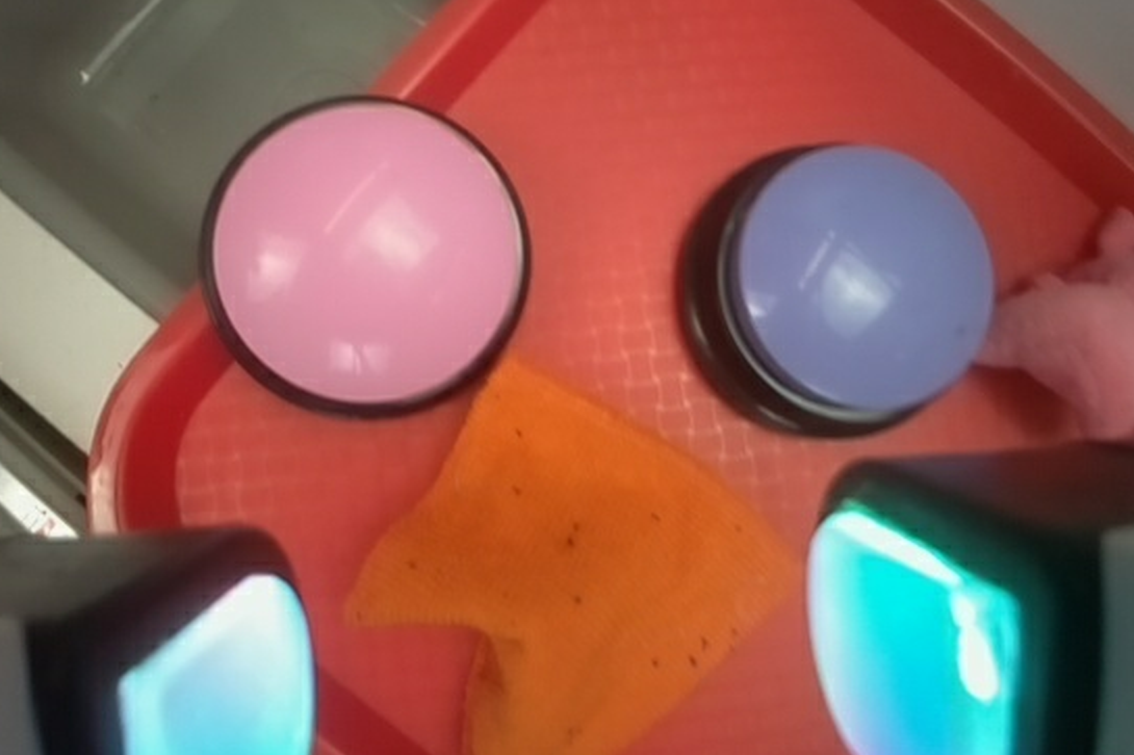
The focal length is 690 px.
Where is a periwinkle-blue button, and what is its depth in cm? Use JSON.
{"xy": [862, 277], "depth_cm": 17.5}
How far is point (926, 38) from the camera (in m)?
0.219
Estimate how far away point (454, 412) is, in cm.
19.6
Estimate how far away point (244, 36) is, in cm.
21.7
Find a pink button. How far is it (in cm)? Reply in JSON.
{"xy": [363, 254], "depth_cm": 16.2}
